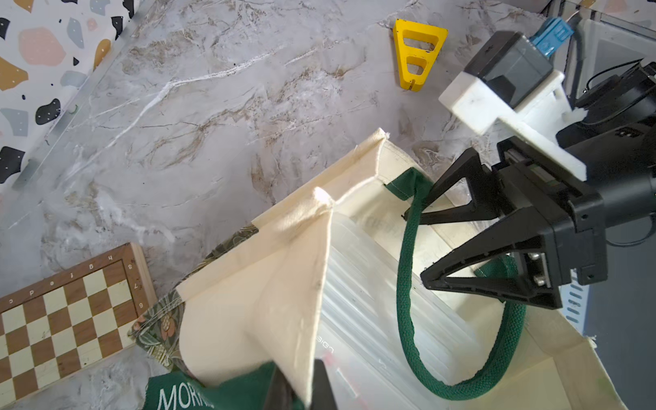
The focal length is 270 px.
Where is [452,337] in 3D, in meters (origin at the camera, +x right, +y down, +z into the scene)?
(0.131, 0.133, 0.298)

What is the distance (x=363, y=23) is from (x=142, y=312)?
1.889ft

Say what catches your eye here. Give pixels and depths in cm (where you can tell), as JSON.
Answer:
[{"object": "canvas bag", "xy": [257, 303]}, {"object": "counter", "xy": [214, 114], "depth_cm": 44.9}, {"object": "wooden chessboard", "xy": [46, 324], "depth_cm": 30.3}]

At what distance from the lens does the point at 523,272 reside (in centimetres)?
19.3

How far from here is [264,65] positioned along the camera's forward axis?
488 mm

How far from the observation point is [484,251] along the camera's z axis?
193 mm

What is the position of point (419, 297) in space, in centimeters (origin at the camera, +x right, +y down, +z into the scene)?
(10.1, 9.9, 31.5)

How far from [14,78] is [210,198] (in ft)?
1.039

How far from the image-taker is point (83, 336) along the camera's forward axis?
0.997 feet

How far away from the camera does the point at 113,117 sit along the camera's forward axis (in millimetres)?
428

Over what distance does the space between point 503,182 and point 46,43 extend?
620mm

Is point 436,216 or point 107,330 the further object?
point 107,330

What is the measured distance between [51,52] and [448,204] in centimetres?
60.0

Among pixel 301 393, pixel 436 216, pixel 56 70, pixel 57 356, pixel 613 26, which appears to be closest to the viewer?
pixel 301 393

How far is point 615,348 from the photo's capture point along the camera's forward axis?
0.409 metres

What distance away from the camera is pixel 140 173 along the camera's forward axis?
405mm

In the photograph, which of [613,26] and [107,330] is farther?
[613,26]

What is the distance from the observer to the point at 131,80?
0.452 m
